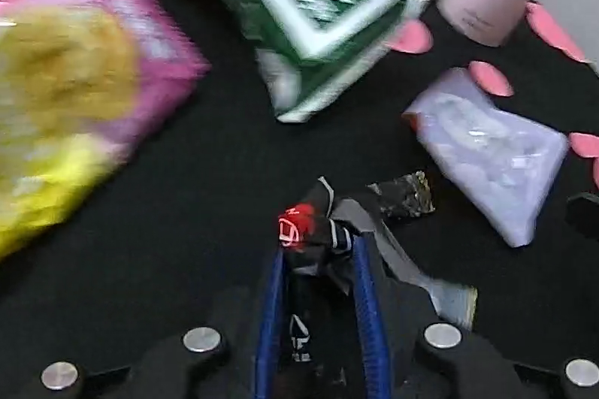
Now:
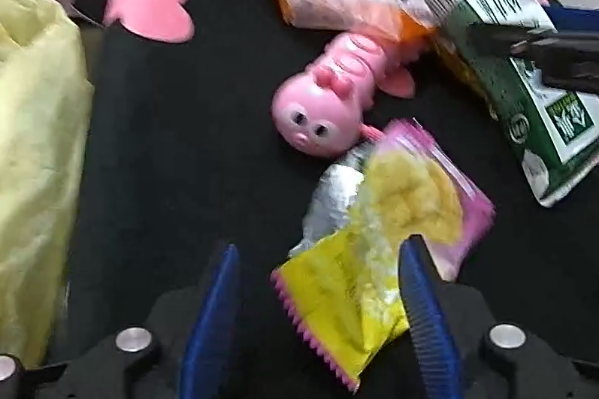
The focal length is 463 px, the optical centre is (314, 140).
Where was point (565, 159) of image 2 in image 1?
[317, 51]
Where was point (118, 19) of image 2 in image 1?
out of view
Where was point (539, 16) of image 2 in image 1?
out of view
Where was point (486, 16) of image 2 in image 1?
out of view
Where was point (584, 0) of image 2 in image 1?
out of view
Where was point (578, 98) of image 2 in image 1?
out of view
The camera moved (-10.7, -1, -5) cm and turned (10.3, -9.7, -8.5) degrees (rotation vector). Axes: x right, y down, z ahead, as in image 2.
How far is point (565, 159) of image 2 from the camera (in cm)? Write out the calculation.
In image 1: (317, 51)
Lens distortion: too large to triangulate
Estimated depth ≈ 23.4 cm
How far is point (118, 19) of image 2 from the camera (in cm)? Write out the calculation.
In image 1: out of view, so can't triangulate
Estimated depth ≈ 22.1 cm
